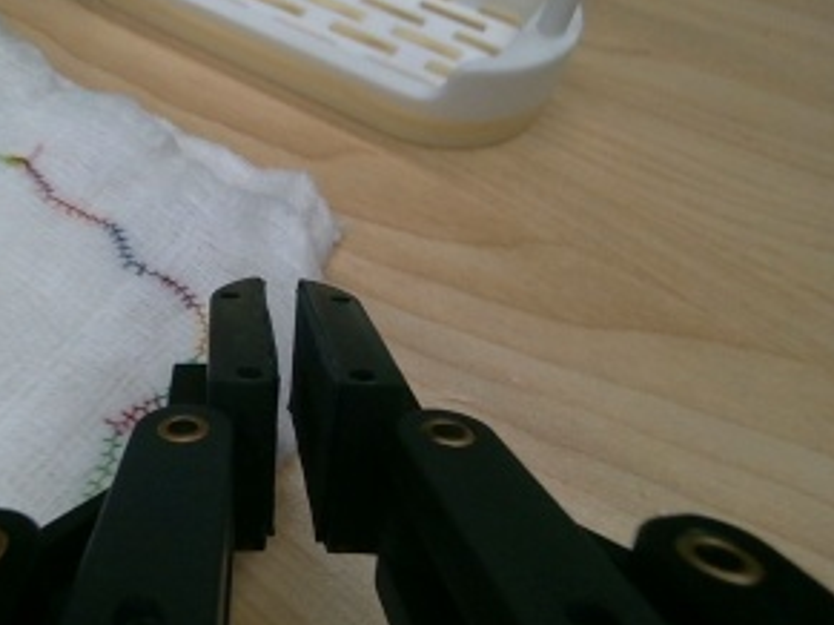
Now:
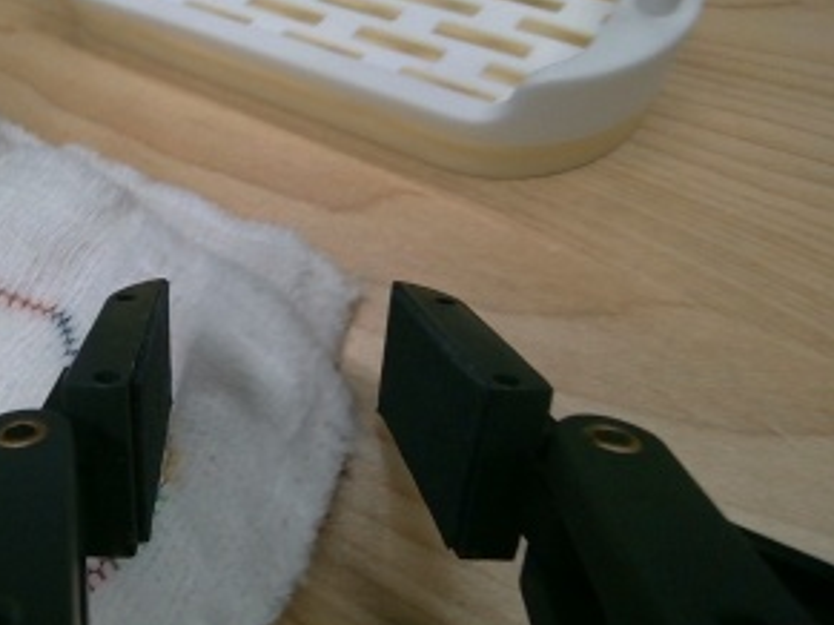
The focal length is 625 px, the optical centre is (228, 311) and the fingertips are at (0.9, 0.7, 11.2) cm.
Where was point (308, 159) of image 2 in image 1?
[286, 118]
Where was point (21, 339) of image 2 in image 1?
[78, 239]
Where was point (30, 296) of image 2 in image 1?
[86, 209]
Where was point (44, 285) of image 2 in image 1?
[99, 201]
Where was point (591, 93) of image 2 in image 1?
[504, 84]
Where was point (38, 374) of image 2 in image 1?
[96, 266]
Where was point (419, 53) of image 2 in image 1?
[379, 47]
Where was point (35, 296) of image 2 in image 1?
[91, 209]
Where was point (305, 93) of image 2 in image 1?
[288, 67]
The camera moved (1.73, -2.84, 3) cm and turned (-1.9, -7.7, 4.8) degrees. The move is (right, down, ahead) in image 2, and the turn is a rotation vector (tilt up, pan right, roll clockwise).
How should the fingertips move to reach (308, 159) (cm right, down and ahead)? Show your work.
Match in image 1: (286, 118)
Lens distortion: small
With the camera's turn undone = (286, 118) rotated by (1.9, 7.7, -4.8) degrees = (355, 83)
Shift in y = 83 - 159 = -76 px
Pixels from centre = 83 - 311 = -228 px
Depth = (focal length * move down - pixels from centre * move ahead) / shift = (625 * (-2.84) - (-228) * 3) / (-76) = (-1775 - (-684)) / (-76) = -1091 / (-76) = 14.4 cm
Right of the camera = (x - centre x) * depth / focal length = (308 - 228) * 14.4 / 625 = 1.8 cm
Down from the camera = (y - centre y) * depth / focal length = (159 - 311) * 14.4 / 625 = -3.5 cm
Offset = (right, down, depth) - fingertips = (1.8, -3.5, 14.4) - (0.9, 0.7, 11.2) = (0.9, -4.2, 3.2) cm
Would closing now pinch that exact spot? no
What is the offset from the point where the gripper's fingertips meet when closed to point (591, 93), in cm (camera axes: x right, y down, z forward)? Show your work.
Match in image 1: (504, 84)
Lens distortion: small
With the camera's turn undone = (504, 84) rotated by (1.9, 7.7, -4.8) degrees = (593, 15)
Shift in y = 15 - 93 = -78 px
Pixels from centre = 15 - 311 = -296 px
Depth = (focal length * move down - pixels from centre * move ahead) / shift = (625 * (-2.84) - (-296) * 3) / (-78) = (-1775 - (-888)) / (-78) = -887 / (-78) = 11.4 cm
Right of the camera = (x - centre x) * depth / focal length = (591 - 228) * 11.4 / 625 = 6.6 cm
Down from the camera = (y - centre y) * depth / focal length = (93 - 311) * 11.4 / 625 = -4.0 cm
Offset = (right, down, depth) - fingertips = (6.6, -4.0, 11.4) - (0.9, 0.7, 11.2) = (5.7, -4.7, 0.2) cm
Would closing now pinch that exact spot? no
